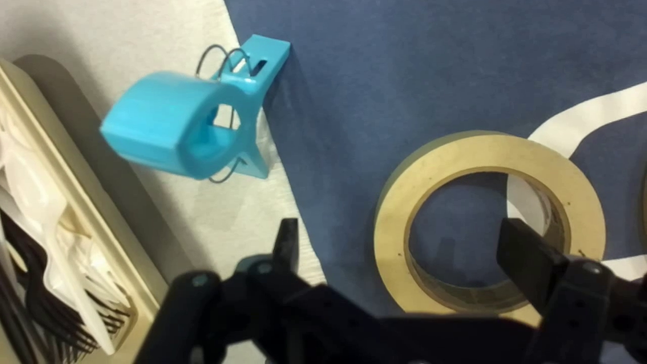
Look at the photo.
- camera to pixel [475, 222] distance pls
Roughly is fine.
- Around 22 cm.
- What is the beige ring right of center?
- a roll of tape
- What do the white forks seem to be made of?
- They seem to be made of plastic.
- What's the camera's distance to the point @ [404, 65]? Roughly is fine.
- Around 20 cm.
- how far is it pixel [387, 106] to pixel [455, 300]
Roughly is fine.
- Around 12 cm.
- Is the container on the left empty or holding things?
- holding things
